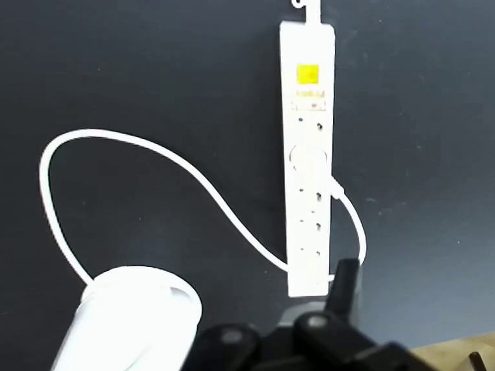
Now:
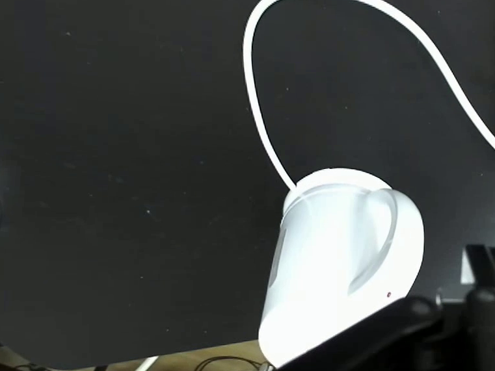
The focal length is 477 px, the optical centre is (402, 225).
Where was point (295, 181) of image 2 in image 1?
[93, 277]
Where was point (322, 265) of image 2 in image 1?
[100, 357]
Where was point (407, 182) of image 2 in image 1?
[201, 278]
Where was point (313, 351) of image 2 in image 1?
on the gripper
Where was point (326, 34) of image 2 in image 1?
[119, 165]
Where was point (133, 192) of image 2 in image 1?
out of view
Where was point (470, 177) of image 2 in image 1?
[256, 273]
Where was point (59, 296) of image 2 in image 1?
out of view
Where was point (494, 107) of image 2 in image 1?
[268, 222]
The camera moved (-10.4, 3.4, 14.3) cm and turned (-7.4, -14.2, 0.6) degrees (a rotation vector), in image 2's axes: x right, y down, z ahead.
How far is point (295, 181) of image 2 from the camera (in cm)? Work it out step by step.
Match in image 1: (93, 277)
Lens distortion: small
With the camera's turn undone = (93, 277) rotated by (7.4, 14.2, -0.6) degrees = (242, 215)
Shift in x = 242 - 295 = -53 px
Pixels from centre = 242 - 402 = -160 px
Depth = (focal length * move right - pixels from centre * move ahead) / shift = (477 * (-10.4) - (-160) * 14.3) / (-53) = (-4960.8 - (-2288)) / (-53) = -2672.8 / (-53) = 50.4 cm
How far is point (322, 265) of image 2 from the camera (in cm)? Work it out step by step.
Match in image 1: (100, 357)
Lens distortion: small
With the camera's turn undone = (100, 357) rotated by (7.4, 14.2, -0.6) degrees = (252, 284)
Shift in x = 252 - 322 = -70 px
Pixels from centre = 252 - 402 = -150 px
Depth = (focal length * move right - pixels from centre * move ahead) / shift = (477 * (-10.4) - (-150) * 14.3) / (-70) = (-4960.8 - (-2145)) / (-70) = -2815.8 / (-70) = 40.2 cm
